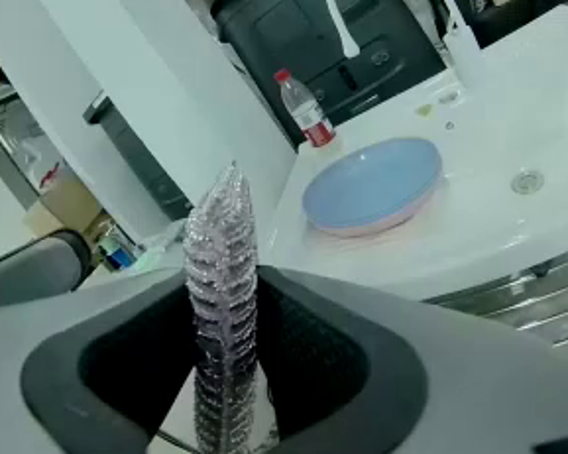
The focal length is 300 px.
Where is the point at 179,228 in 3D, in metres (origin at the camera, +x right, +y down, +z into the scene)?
(-0.286, 0.015, 0.813)

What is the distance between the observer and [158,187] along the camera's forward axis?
4.046 ft

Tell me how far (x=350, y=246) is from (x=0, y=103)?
2462mm

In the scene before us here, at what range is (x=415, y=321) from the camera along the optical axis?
73 millimetres

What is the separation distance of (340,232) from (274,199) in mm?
263

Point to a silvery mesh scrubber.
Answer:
[225, 285]

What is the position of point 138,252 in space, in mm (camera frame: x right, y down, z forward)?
(-456, 103, 910)

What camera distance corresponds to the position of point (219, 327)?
87 millimetres

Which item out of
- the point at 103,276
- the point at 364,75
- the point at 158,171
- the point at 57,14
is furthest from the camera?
the point at 158,171

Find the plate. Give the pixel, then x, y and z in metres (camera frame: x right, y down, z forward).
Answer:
(374, 185), at (0.165, -0.069, 0.546)

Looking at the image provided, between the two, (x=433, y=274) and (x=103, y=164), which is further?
(x=103, y=164)

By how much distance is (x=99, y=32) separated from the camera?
468 mm

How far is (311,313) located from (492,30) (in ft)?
3.73

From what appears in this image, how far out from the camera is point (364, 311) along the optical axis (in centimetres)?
7.8

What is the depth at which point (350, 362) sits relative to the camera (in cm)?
6.9

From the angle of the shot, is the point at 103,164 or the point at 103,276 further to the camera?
the point at 103,164

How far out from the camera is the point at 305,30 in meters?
0.75

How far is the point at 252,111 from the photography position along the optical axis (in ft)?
2.37

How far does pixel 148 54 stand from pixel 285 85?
0.31m
